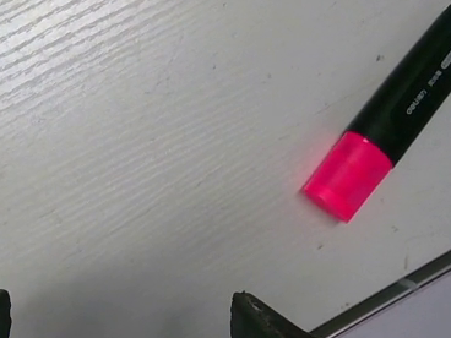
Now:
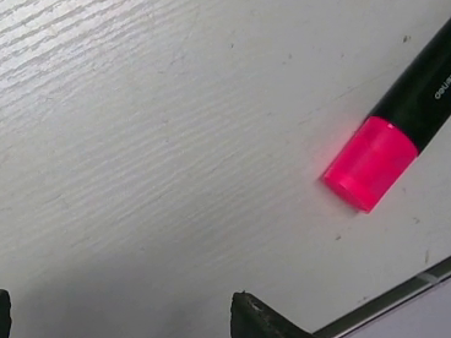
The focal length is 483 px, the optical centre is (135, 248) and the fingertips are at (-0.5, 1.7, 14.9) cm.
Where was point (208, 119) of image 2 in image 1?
[194, 136]
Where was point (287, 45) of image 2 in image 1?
[267, 65]
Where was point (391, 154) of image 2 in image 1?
[367, 167]
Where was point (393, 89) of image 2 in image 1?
[368, 106]
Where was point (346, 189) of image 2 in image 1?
[325, 201]
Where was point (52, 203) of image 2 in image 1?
[45, 218]
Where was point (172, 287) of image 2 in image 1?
[164, 295]
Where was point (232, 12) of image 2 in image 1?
[213, 36]
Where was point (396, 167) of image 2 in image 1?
[372, 179]
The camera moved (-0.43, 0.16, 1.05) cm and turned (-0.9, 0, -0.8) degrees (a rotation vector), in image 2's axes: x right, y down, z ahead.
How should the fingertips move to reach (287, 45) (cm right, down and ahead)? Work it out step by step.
In image 1: (267, 65)
Lens distortion: small
Corrected for the turn = (267, 65) rotated by (0.9, 0, 0.8) degrees = (270, 58)
Shift in x = 270 - 287 = -17 px
Pixels from centre = 270 - 135 = 135 px
Depth = (focal length * move right - pixels from centre * move ahead) / shift = (483 * (-0.43) - 135 * 1.05) / (-17) = (-207.69 - 141.75) / (-17) = -349.44 / (-17) = 20.6 cm
Right of the camera = (x - centre x) * depth / focal length = (287 - 135) * 20.6 / 483 = 6.5 cm
Down from the camera = (y - centre y) * depth / focal length = (45 - 248) * 20.6 / 483 = -8.7 cm
Offset = (right, down, depth) - fingertips = (6.5, -8.7, 20.6) - (-0.5, 1.7, 14.9) = (7.0, -10.4, 5.7) cm
Between the fingers? no
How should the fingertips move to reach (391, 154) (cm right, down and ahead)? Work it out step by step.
In image 1: (367, 167)
Lens distortion: small
Corrected for the turn = (367, 167) rotated by (0.9, 0, 0.8) degrees = (369, 162)
Shift in x = 369 - 391 = -22 px
Pixels from centre = 369 - 135 = 234 px
Depth = (focal length * move right - pixels from centre * move ahead) / shift = (483 * (-0.43) - 234 * 1.05) / (-22) = (-207.69 - 245.7) / (-22) = -453.39 / (-22) = 20.6 cm
Right of the camera ≈ 11.1 cm
Down from the camera ≈ -4.0 cm
Offset = (right, down, depth) - fingertips = (11.1, -4.0, 20.6) - (-0.5, 1.7, 14.9) = (11.6, -5.7, 5.7) cm
Between the fingers? no
